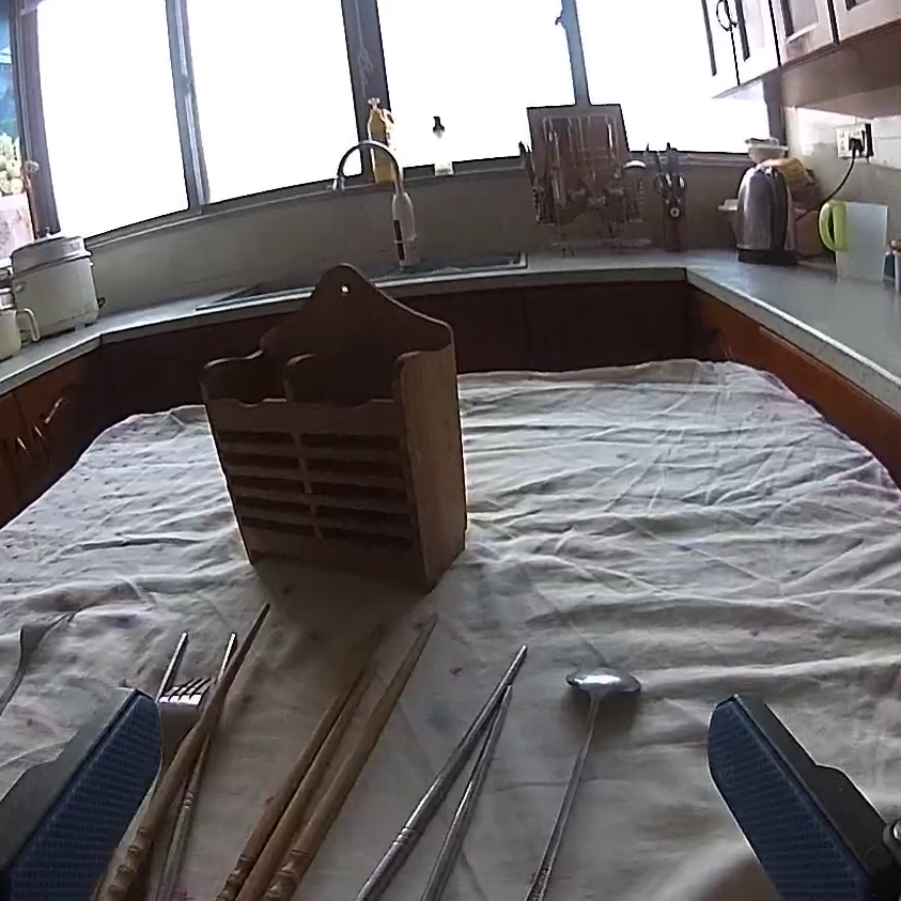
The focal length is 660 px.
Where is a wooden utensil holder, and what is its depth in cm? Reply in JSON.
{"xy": [338, 423], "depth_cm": 36.3}
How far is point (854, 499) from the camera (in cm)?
40.0
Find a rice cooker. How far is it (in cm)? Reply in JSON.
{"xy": [52, 269], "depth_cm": 164.2}
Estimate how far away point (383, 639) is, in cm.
34.9
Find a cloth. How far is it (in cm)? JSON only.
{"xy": [676, 525], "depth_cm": 41.6}
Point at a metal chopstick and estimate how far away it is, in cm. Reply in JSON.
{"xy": [445, 857], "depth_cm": 22.0}
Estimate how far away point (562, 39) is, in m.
1.676
